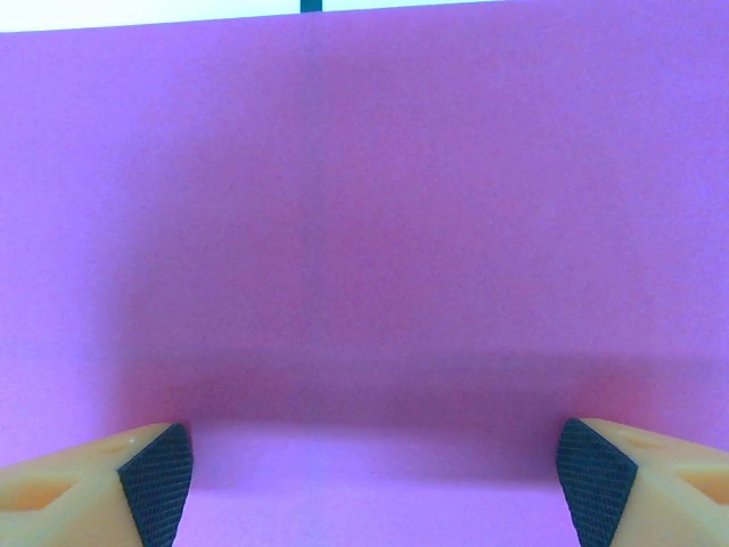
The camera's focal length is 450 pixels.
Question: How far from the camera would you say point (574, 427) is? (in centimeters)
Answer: Roughly 8.6 cm.

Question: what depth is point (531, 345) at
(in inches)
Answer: I'd estimate 3.6 in.

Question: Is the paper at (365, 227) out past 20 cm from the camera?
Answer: No.

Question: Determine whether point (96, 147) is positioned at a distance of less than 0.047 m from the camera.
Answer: No.

